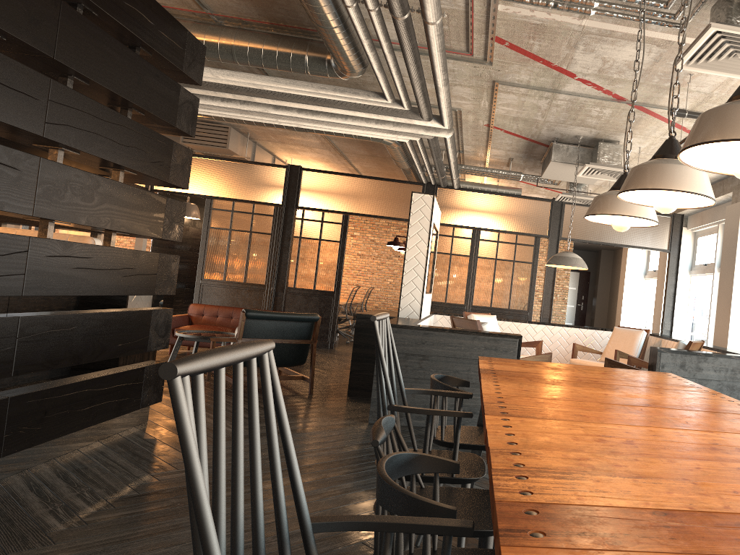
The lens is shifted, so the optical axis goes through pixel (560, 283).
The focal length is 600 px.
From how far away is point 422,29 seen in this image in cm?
458

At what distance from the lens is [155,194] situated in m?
3.95

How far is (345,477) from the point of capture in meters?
3.51

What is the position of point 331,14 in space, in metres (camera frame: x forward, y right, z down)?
(3.72, -1.42, -1.67)

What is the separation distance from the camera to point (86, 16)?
3.35 meters

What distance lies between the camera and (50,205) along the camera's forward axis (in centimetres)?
300

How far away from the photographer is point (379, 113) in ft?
18.2

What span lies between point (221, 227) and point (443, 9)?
23.7ft

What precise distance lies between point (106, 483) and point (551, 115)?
4.86 meters

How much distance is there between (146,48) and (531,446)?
3.87 m

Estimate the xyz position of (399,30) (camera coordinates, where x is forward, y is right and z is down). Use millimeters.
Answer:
(3694, -997, -1554)

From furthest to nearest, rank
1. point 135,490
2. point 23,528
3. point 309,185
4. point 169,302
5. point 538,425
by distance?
point 169,302 > point 309,185 > point 135,490 > point 23,528 > point 538,425

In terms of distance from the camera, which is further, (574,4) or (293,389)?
(293,389)

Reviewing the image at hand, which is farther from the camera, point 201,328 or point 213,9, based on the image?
point 201,328

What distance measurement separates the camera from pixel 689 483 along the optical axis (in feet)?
4.17

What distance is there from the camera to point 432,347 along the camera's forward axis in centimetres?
499

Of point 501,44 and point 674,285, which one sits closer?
point 501,44

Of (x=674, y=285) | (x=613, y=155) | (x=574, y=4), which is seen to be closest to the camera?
(x=574, y=4)

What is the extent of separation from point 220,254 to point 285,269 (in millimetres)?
1697

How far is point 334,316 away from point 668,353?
6.56 meters

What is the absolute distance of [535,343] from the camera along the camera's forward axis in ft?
25.0

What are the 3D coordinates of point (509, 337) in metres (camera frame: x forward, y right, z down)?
(5.08, -0.43, 0.45)

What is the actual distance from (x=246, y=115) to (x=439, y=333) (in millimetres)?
3320
